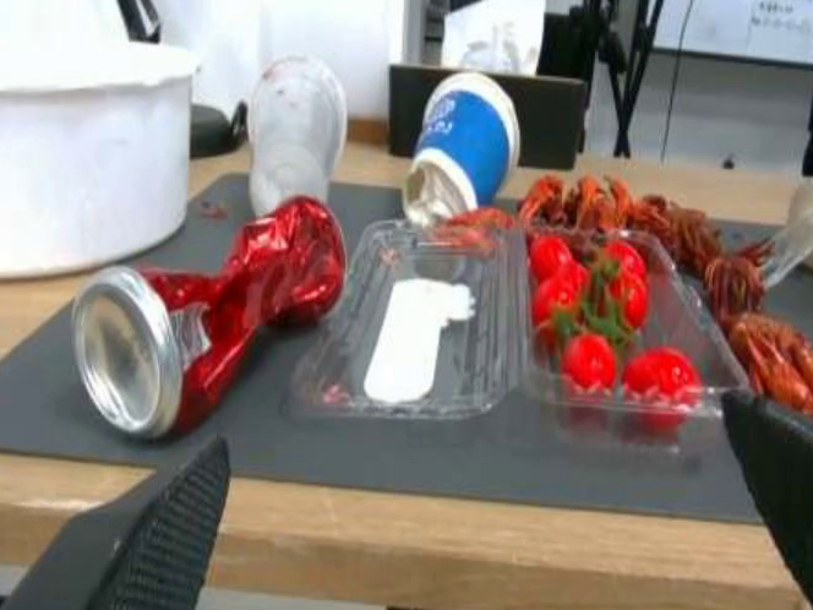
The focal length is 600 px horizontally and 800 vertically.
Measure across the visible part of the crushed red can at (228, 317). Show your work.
True size ≈ 13.9 cm
Opposite edges: (80, 374), (343, 275)
Size in pixels = √((343 - 80)² + (374 - 275)²) = 281 px
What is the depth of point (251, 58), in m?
0.779
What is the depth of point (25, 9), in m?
0.769
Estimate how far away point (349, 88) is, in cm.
76.5
